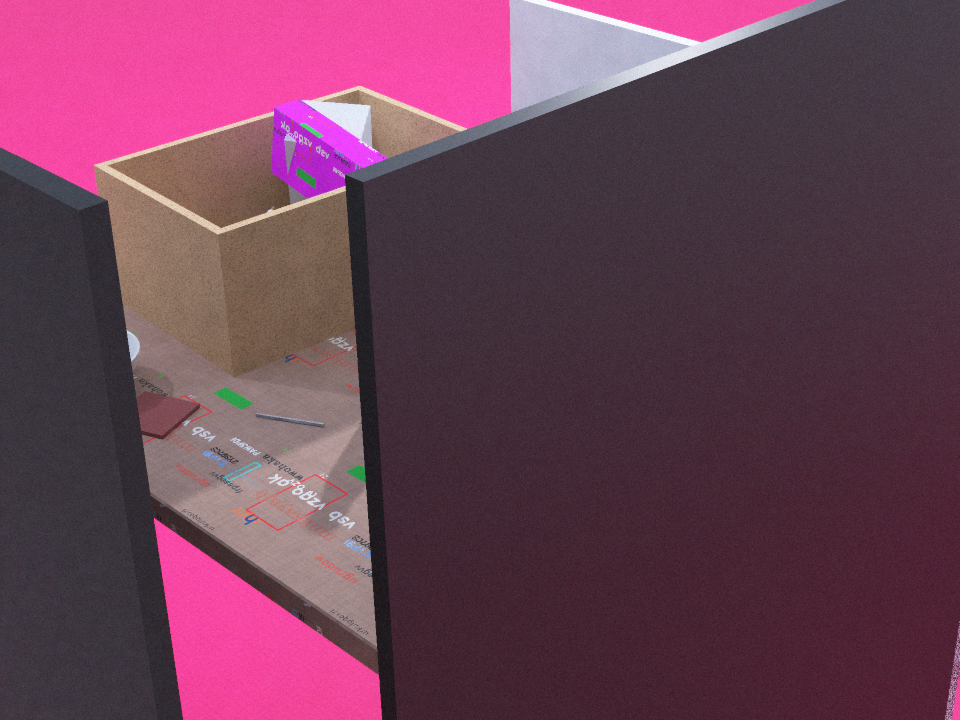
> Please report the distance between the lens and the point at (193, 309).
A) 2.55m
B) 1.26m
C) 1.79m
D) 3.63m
C
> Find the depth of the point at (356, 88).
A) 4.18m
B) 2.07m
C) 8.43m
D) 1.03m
B
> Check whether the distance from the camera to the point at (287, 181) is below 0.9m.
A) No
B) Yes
A
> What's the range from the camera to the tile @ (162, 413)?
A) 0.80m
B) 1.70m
B
